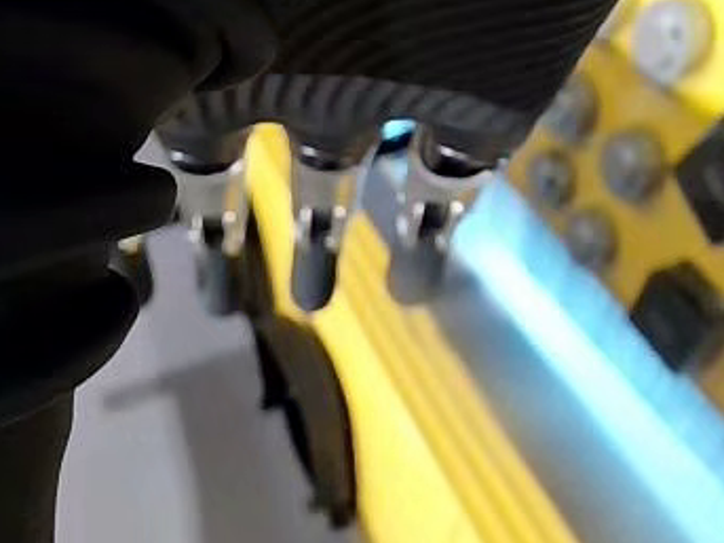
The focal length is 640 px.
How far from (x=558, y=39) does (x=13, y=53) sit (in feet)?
0.218

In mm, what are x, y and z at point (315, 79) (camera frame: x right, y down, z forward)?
(-7, -25, 90)

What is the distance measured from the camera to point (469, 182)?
0.467 ft

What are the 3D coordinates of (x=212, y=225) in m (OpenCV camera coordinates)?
(-0.036, -0.011, 0.152)

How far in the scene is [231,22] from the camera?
0.063 meters

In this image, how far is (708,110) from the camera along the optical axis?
677mm

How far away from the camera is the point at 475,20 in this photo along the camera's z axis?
8.4 centimetres

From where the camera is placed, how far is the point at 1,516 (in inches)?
2.36

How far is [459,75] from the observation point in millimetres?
93

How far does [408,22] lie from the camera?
8.2 cm

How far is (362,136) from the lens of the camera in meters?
0.119

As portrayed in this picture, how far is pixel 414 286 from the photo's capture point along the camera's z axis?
0.573 ft

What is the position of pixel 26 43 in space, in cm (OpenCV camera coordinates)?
(-2.5, -1.7, 4.7)

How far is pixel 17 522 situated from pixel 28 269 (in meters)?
0.031
